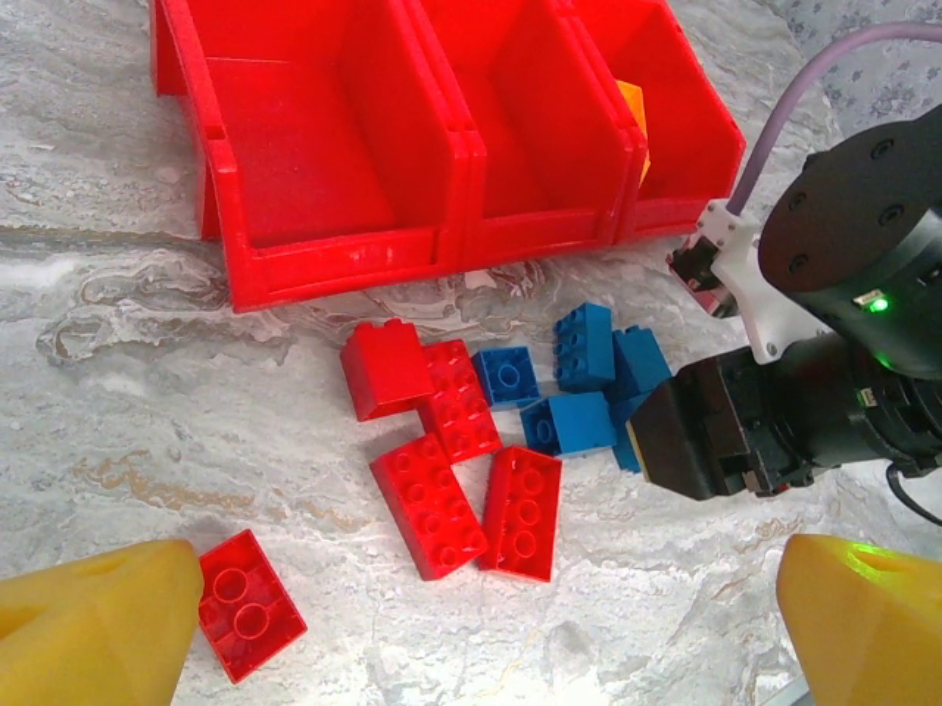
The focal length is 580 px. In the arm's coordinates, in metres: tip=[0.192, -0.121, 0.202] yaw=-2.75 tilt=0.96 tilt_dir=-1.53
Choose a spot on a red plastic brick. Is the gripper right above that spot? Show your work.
Red plastic brick: at (250, 618)
Spot straight below the gripper: (300, 598)
Gap right in the image ≈ -0.018 m
Gap up in the image ≈ -0.007 m
Image right, in the arm's axes = (cos(yaw), sin(yaw)) = (cos(-2.75), sin(-2.75)) = (-0.924, -0.382)
Image up, in the arm's axes = (-sin(yaw), cos(yaw)) = (0.382, -0.924)
Move = gap right * image right + gap up * image up = -0.018 * (-0.924, -0.382) + (-0.007) * (0.382, -0.924) = (0.014, 0.013) m
Goal = tip + move = (0.192, -0.121) + (0.014, 0.013) = (0.206, -0.108) m
Length of the move = sqrt(0.014^2 + 0.013^2) = 0.019 m
Lined up (within 0.02 m)? 0.019 < 0.02, so yes
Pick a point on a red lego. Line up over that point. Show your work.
Red lego: at (521, 506)
Spot straight below the gripper: (300, 598)
Gap right in the image ≈ 0.106 m
Gap up in the image ≈ 0.046 m
Image right, in the arm's axes = (cos(yaw), sin(yaw)) = (cos(-2.75), sin(-2.75)) = (-0.924, -0.382)
Image up, in the arm's axes = (-sin(yaw), cos(yaw)) = (0.382, -0.924)
Move = gap right * image right + gap up * image up = 0.106 * (-0.924, -0.382) + 0.046 * (0.382, -0.924) = (-0.080, -0.083) m
Goal = tip + move = (0.192, -0.121) + (-0.080, -0.083) = (0.112, -0.204) m
Length of the move = sqrt((-0.080)^2 + (-0.083)^2) = 0.115 m
Lined up already (within 0.02 m)? 0.115 >= 0.02, so no
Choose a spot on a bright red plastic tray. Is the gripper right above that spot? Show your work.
Bright red plastic tray: at (384, 140)
Spot straight below the gripper: (300, 598)
Gap right in the image ≈ 0.015 m
Gap up in the image ≈ 0.249 m
Image right, in the arm's axes = (cos(yaw), sin(yaw)) = (cos(-2.75), sin(-2.75)) = (-0.924, -0.382)
Image up, in the arm's axes = (-sin(yaw), cos(yaw)) = (0.382, -0.924)
Move = gap right * image right + gap up * image up = 0.015 * (-0.924, -0.382) + 0.249 * (0.382, -0.924) = (0.081, -0.236) m
Goal = tip + move = (0.192, -0.121) + (0.081, -0.236) = (0.273, -0.357) m
Length of the move = sqrt(0.081^2 + (-0.236)^2) = 0.250 m
Lined up (within 0.02 m)? 0.250 >= 0.02, so no
